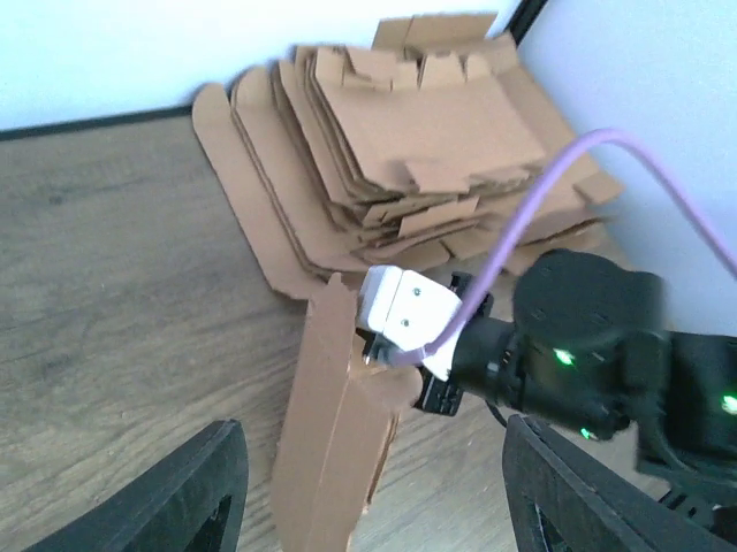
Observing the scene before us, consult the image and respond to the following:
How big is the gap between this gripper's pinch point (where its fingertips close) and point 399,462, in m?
0.418

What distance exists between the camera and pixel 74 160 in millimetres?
524

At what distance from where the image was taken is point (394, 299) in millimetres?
270

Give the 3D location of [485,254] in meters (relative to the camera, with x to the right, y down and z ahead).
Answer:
(0.160, -0.036, 0.644)

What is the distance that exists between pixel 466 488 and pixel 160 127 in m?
0.575

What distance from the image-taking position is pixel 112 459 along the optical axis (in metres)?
0.406

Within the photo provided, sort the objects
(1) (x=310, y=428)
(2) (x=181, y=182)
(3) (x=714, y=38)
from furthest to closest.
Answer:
(3) (x=714, y=38) → (2) (x=181, y=182) → (1) (x=310, y=428)

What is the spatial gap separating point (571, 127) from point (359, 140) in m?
0.443

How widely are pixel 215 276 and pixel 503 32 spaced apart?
0.686 m

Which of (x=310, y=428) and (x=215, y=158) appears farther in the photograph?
(x=215, y=158)

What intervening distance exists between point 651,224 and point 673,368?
0.584 meters

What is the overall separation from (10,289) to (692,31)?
886 millimetres

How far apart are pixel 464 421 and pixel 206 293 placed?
32.8cm

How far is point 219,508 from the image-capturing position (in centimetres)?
8.1

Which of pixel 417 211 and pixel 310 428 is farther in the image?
pixel 417 211

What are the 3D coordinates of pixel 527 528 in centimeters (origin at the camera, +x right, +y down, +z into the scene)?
(2.9, 4.6, 8.3)

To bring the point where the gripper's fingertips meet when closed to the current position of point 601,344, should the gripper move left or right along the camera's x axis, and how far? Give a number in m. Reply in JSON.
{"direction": "right", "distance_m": 0.104}

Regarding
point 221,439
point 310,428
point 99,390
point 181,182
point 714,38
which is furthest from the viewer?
point 714,38

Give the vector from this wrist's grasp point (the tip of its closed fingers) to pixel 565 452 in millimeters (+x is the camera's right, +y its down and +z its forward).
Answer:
(30, -7, -23)

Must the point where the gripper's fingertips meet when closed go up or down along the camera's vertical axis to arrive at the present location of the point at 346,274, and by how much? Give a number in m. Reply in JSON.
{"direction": "up", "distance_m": 0.042}

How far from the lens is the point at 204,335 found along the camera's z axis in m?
0.479

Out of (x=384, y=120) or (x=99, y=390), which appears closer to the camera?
(x=99, y=390)

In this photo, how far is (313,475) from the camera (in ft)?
1.008

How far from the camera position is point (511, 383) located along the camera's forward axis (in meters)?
0.284

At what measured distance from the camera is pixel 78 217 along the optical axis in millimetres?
495

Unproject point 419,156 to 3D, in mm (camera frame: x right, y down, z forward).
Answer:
(65, -173, 633)

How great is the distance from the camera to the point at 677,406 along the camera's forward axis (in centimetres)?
23.7
